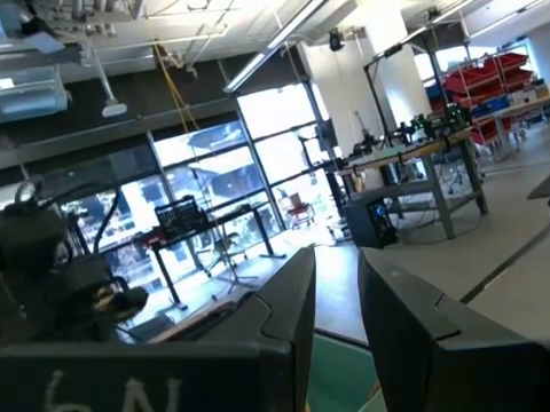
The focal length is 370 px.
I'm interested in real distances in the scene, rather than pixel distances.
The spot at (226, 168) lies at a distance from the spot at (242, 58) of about 5.5 ft.
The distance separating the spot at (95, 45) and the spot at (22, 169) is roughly 5.7 ft.
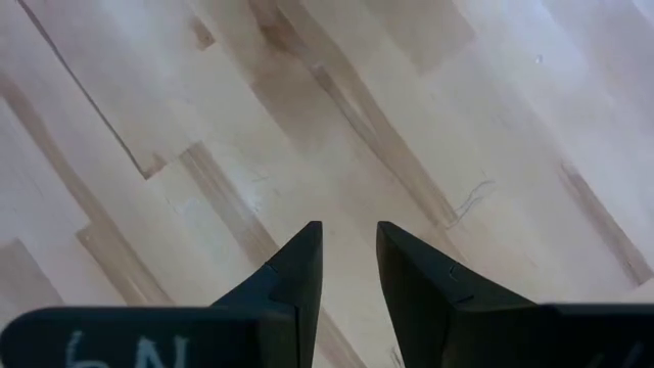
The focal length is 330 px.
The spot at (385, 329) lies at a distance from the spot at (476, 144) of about 0.4 ft.
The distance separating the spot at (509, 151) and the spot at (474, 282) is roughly 0.5 ft.
